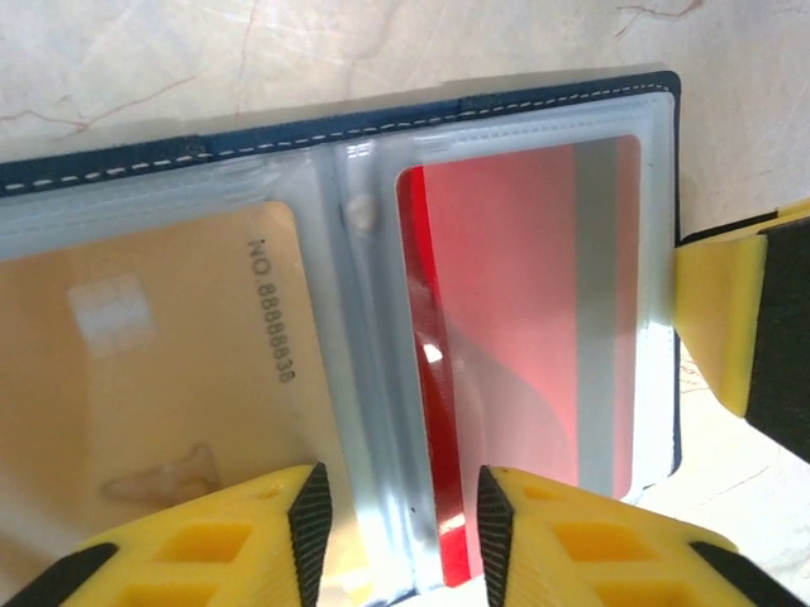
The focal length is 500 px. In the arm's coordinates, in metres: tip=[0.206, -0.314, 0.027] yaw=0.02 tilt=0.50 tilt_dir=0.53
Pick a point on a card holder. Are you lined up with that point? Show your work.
Card holder: at (465, 268)
Spot straight below the gripper: (388, 476)
Offset right in the image ~ 0.014 m
Offset up in the image ~ 0.042 m
Image right, in the arm's axes = (cos(yaw), sin(yaw)) = (cos(0.02), sin(0.02)) = (1.000, 0.020)
Image up, in the arm's axes = (-sin(yaw), cos(yaw)) = (-0.020, 1.000)
Move = offset right * image right + offset up * image up = 0.014 * (1.000, 0.020) + 0.042 * (-0.020, 1.000) = (0.013, 0.042) m
Target = tip + move = (0.206, -0.314) + (0.013, 0.042) = (0.219, -0.272) m
Distance to move = sqrt(0.013**2 + 0.042**2) = 0.044 m
Lined up (within 0.02 m)? 0.044 >= 0.02, so no
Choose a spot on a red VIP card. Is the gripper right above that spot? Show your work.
Red VIP card: at (522, 239)
Spot straight below the gripper: (388, 476)
Offset right in the image ~ 0.026 m
Offset up in the image ~ 0.046 m
Image right, in the arm's axes = (cos(yaw), sin(yaw)) = (cos(0.02), sin(0.02)) = (1.000, 0.020)
Image up, in the arm's axes = (-sin(yaw), cos(yaw)) = (-0.020, 1.000)
Move = offset right * image right + offset up * image up = 0.026 * (1.000, 0.020) + 0.046 * (-0.020, 1.000) = (0.025, 0.047) m
Target = tip + move = (0.206, -0.314) + (0.025, 0.047) = (0.231, -0.267) m
Distance to move = sqrt(0.025**2 + 0.047**2) = 0.053 m
Lined up (within 0.02 m)? 0.053 >= 0.02, so no
